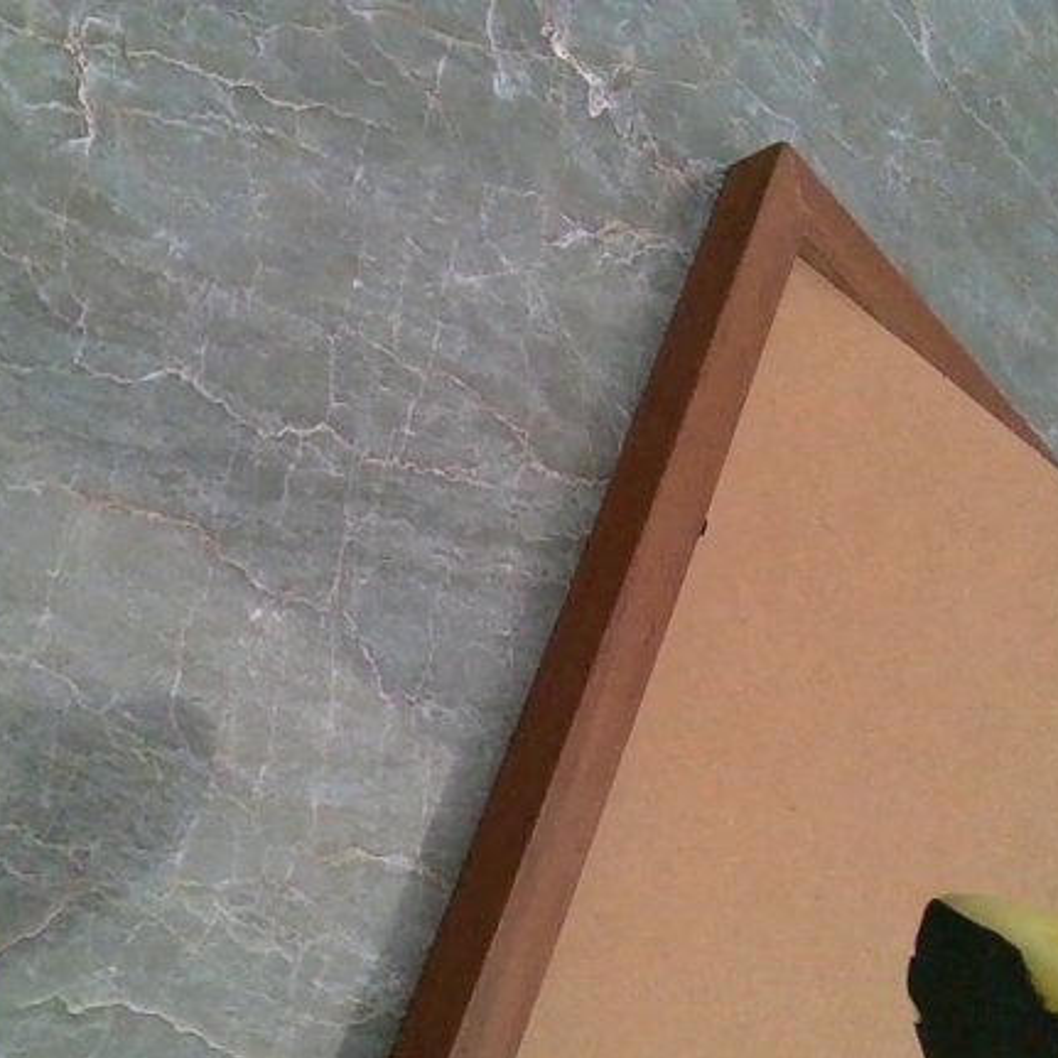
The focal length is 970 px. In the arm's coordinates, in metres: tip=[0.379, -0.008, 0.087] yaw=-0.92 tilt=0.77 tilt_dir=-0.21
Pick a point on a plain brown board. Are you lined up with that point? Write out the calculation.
Plain brown board: pixel (936, 681)
Spot straight below the gripper: (172, 819)
Error right in the picture ≈ 0.198 m
Error up in the picture ≈ 0.013 m
Picture right, in the arm's axes = (cos(yaw), sin(yaw)) = (cos(-0.92), sin(-0.92)) = (0.606, -0.796)
Picture up, in the arm's axes = (-sin(yaw), cos(yaw)) = (0.796, 0.606)
Move = error right × picture right + error up × picture up = 0.198 × (0.606, -0.796) + 0.013 × (0.796, 0.606) = (0.130, -0.150) m
Goal = tip + move = (0.379, -0.008) + (0.130, -0.150) = (0.509, -0.158) m
Length of the move = √(0.130² + (-0.150)²) = 0.198 m
Lined up (within 0.02 m)? 0.198 ≥ 0.02, so no
